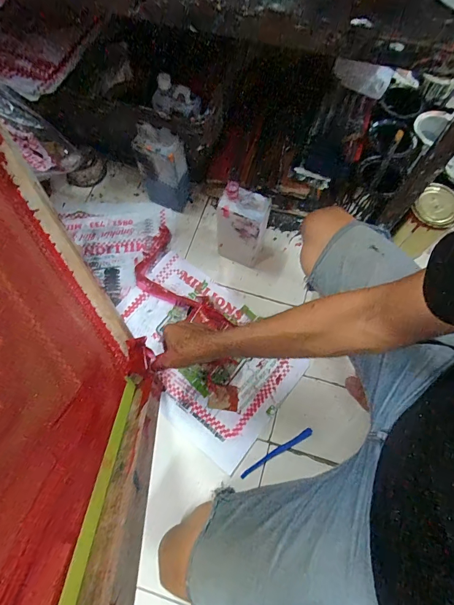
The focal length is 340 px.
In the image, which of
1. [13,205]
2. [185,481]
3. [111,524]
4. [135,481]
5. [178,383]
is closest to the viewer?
[111,524]

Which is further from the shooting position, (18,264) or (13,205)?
(13,205)

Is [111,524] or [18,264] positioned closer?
[111,524]

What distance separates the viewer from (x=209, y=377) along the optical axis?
2.377ft

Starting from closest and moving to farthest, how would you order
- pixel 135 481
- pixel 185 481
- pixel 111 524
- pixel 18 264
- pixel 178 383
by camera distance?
pixel 111 524 → pixel 135 481 → pixel 18 264 → pixel 185 481 → pixel 178 383

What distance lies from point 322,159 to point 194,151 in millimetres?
291

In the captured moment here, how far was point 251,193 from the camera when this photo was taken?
0.624m

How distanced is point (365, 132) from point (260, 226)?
0.363m

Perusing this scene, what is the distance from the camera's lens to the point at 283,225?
852mm

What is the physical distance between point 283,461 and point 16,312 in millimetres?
541

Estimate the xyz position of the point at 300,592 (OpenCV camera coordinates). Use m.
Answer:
(0.092, 0.361, 0.424)

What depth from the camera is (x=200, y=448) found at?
678 mm

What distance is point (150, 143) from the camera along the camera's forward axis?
2.235 feet

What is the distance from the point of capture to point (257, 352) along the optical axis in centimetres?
49.4

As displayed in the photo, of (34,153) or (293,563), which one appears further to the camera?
(34,153)

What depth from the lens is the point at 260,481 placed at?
2.163ft

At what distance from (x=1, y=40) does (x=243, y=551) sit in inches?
42.98

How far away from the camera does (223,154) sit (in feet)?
2.532

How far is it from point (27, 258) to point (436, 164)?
0.663 meters

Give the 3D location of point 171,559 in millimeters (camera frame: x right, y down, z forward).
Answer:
(-89, 411, 545)

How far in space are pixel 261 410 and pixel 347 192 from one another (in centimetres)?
51.3

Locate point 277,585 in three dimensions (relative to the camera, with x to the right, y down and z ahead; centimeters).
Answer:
(6.5, 36.2, 43.6)

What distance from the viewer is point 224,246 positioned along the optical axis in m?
0.779
